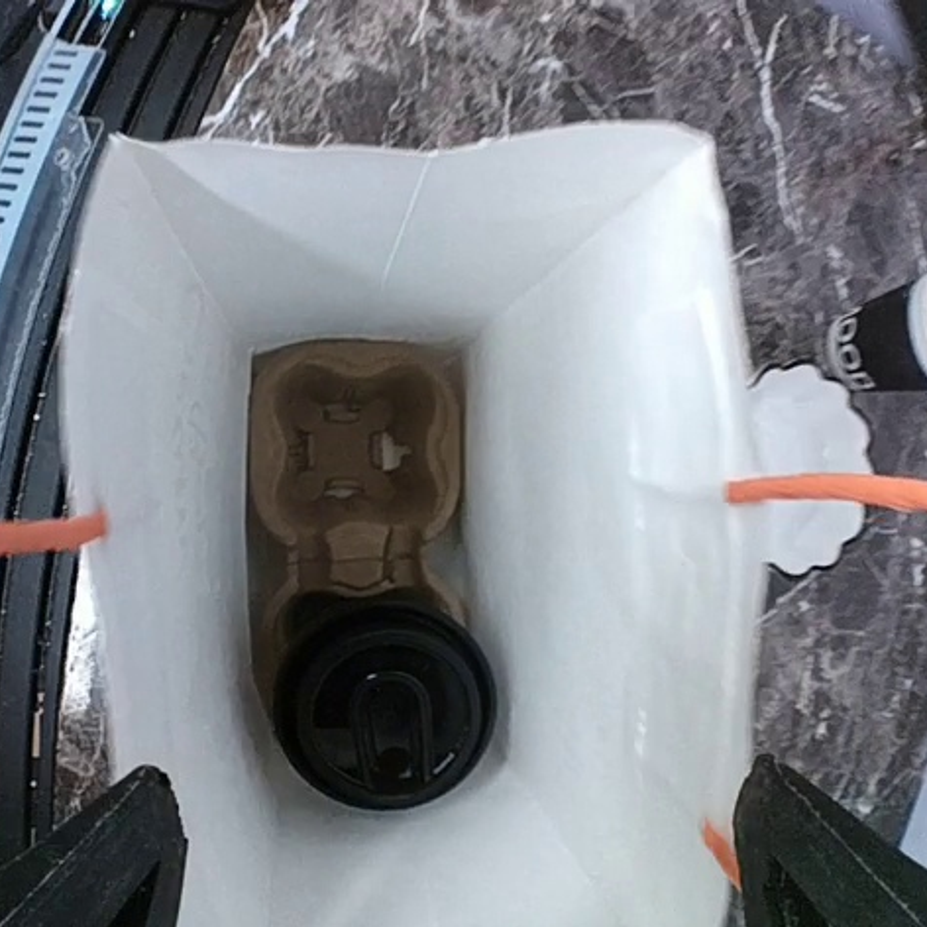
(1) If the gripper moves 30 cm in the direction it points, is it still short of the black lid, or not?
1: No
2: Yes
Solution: 1
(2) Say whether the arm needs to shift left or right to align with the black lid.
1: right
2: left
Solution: 2
